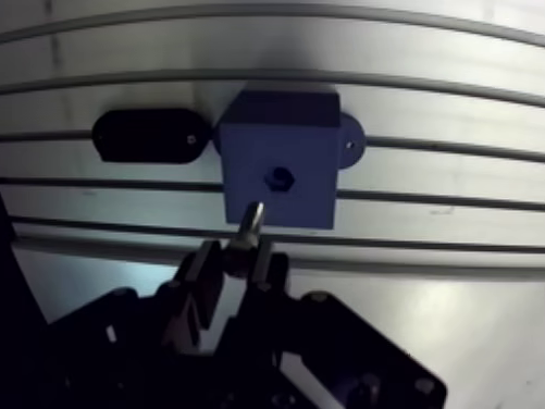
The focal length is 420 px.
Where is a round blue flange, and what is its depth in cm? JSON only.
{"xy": [357, 136], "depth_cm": 31.2}
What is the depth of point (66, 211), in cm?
37.4
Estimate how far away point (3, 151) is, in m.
0.337
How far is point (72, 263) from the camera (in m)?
0.394
